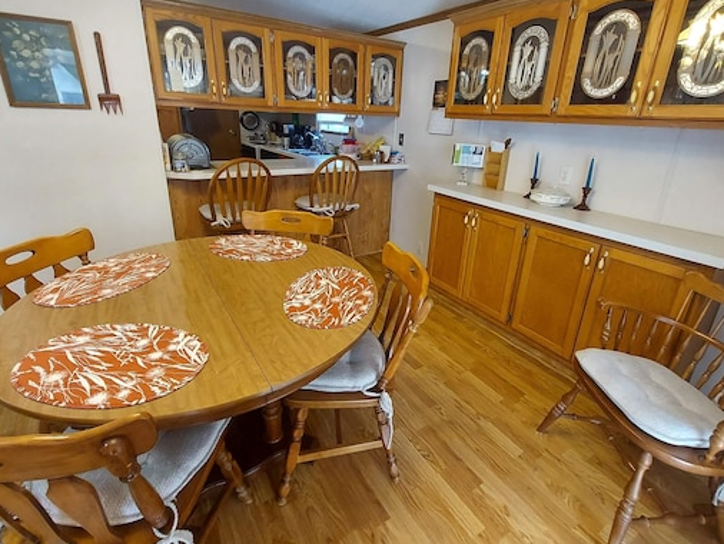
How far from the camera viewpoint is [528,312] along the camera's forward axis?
2.19 meters

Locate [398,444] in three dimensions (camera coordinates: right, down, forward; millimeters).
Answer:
(166, 754, 1639)

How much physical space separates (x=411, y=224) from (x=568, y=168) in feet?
5.12

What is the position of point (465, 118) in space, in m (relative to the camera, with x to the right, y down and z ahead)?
(0.73, -1.09, 2.39)

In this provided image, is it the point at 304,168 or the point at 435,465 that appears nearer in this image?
the point at 435,465

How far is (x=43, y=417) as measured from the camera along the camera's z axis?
0.77 metres

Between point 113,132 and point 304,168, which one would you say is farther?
point 304,168

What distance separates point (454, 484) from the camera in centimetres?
148

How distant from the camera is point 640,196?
74.5 inches

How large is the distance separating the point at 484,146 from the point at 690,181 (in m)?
1.25

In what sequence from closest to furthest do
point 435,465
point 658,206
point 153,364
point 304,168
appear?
point 153,364 < point 435,465 < point 658,206 < point 304,168

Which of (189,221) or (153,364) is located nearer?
(153,364)

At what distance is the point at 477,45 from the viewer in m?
2.17

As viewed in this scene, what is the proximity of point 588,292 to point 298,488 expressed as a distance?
1665mm

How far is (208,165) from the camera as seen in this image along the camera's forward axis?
2621 millimetres

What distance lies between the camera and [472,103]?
7.50 feet

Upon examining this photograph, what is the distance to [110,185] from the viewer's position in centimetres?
217

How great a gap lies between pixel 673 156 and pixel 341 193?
81.9 inches

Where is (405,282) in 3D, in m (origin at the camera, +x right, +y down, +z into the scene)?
(0.17, 0.03, 1.33)

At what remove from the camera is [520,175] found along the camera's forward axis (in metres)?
2.47

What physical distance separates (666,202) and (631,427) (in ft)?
4.19

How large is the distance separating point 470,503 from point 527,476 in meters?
0.29

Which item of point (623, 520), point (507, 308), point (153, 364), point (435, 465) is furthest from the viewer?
point (507, 308)
